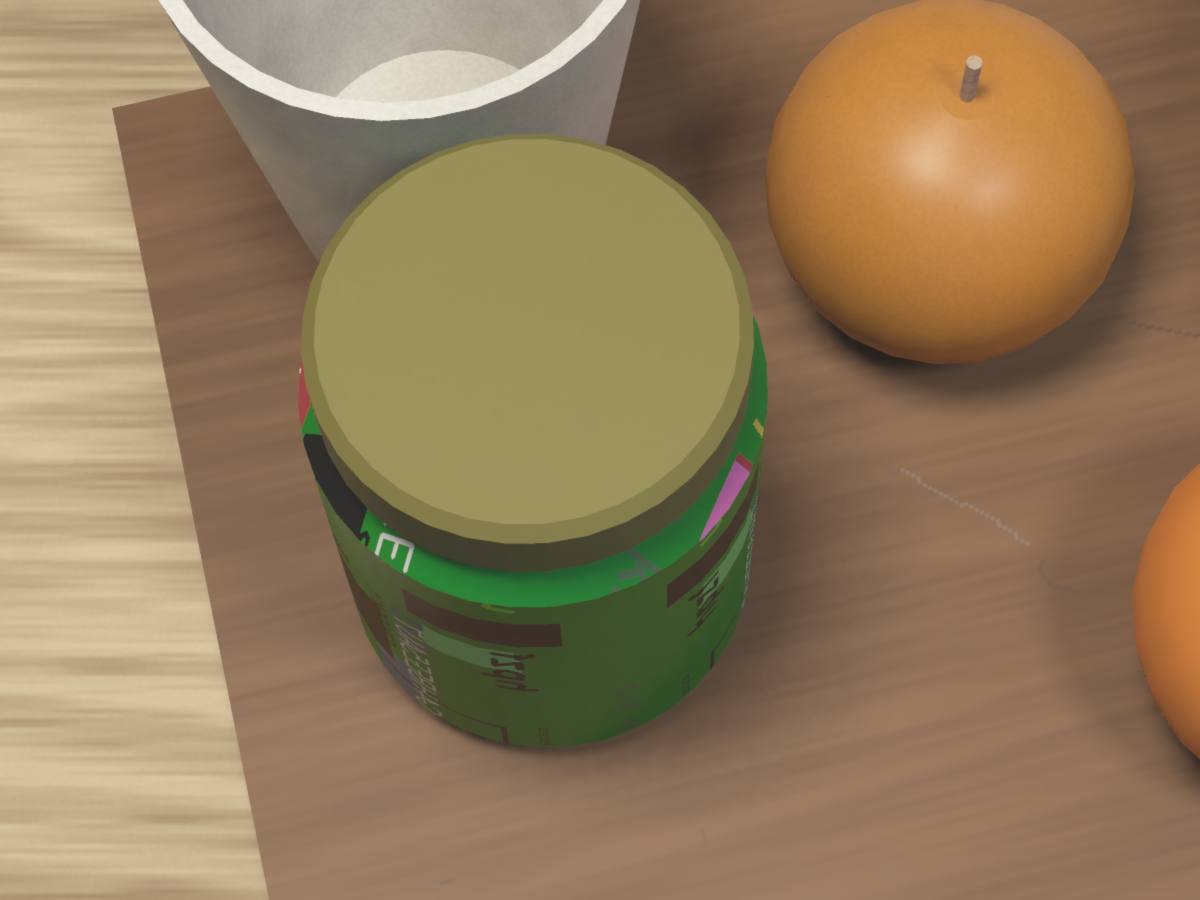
depth of the jar near (x=537, y=434) (centimeters) = 34.5
the surface at (x=641, y=635) range from camera (centimeters) = 38.0
camera range to the surface at (x=1137, y=118) (centimeters) = 47.2
